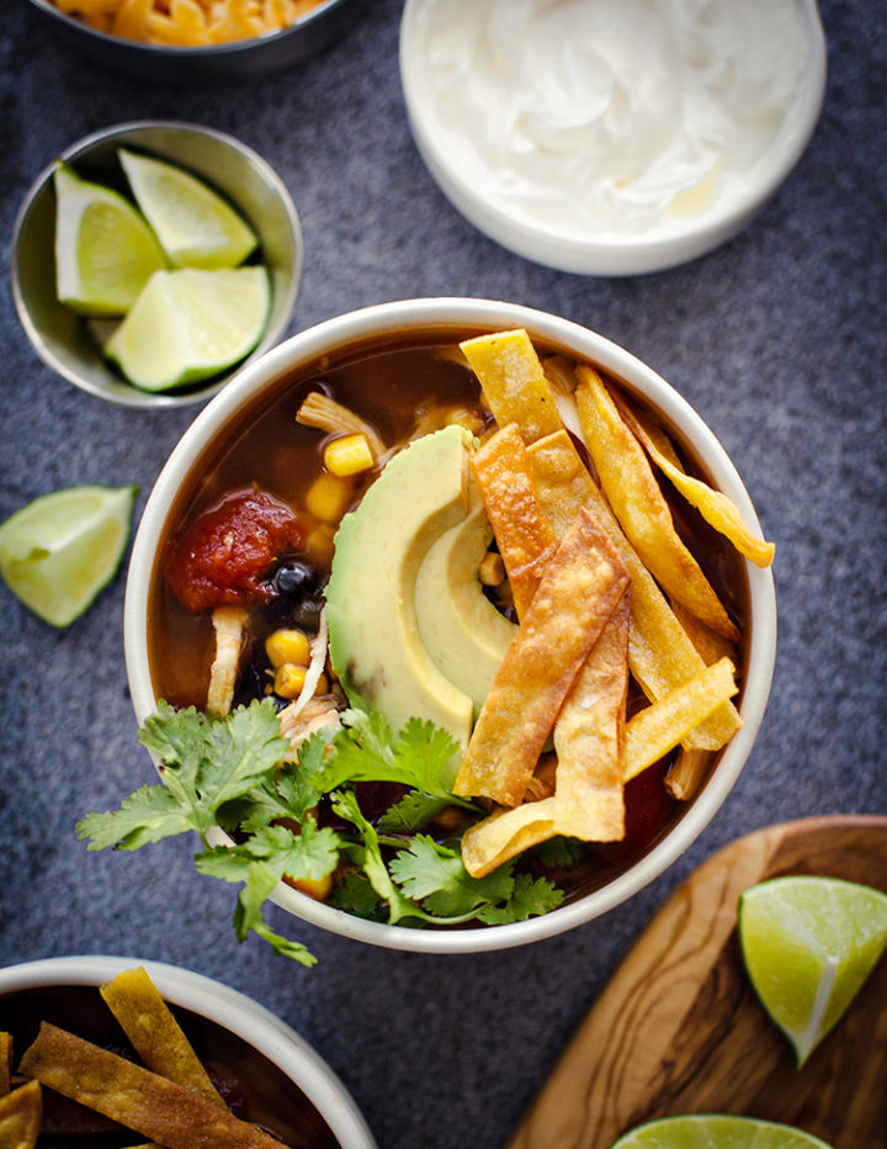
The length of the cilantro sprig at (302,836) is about 10 cm.
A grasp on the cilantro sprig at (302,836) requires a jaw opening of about 5 cm.
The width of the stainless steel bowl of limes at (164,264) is 7 cm.
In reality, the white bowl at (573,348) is 14 cm wide.
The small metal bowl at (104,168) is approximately 7 cm in width.
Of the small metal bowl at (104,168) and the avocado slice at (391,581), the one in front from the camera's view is the avocado slice.
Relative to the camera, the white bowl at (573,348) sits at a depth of 36 cm.
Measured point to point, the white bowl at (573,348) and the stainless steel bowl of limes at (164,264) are 13 cm apart.
